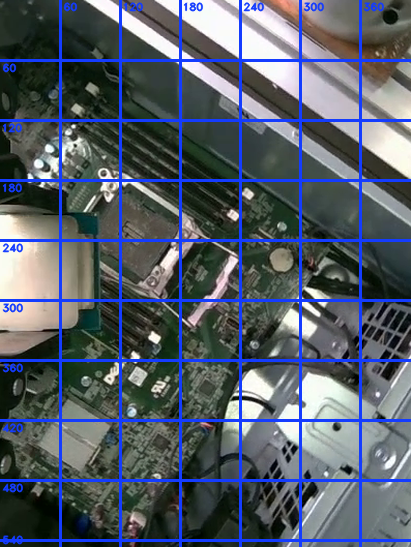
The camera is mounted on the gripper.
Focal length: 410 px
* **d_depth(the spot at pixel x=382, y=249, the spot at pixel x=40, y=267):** 0.145 metres
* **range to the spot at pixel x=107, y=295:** 0.334 metres
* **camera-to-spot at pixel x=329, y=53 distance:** 0.355 metres
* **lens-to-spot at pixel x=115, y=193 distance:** 0.330 metres
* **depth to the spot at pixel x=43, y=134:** 0.328 metres
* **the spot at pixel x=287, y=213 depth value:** 0.342 metres
